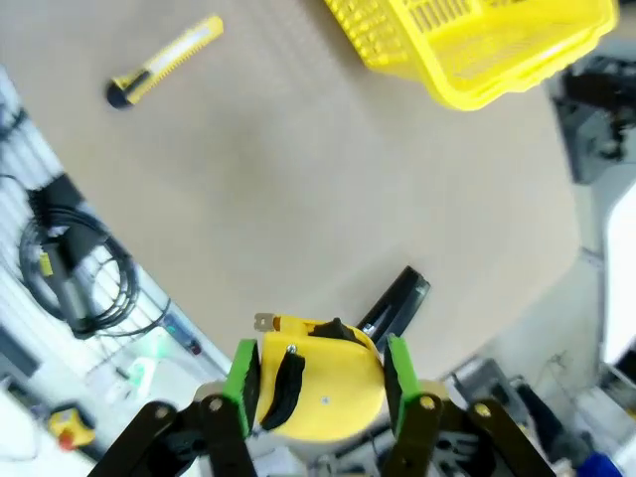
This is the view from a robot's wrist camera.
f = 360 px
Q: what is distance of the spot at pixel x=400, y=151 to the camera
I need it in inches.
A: The depth is 16.4in.
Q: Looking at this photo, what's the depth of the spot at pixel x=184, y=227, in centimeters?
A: It's roughly 39.3cm from the lens.
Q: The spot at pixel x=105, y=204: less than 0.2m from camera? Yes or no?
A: No
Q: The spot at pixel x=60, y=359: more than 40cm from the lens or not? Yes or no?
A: Yes
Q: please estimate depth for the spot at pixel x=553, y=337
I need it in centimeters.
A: Approximately 211.0cm.
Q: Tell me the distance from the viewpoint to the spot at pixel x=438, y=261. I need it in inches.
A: The camera is 19.2in from the spot at pixel x=438, y=261.
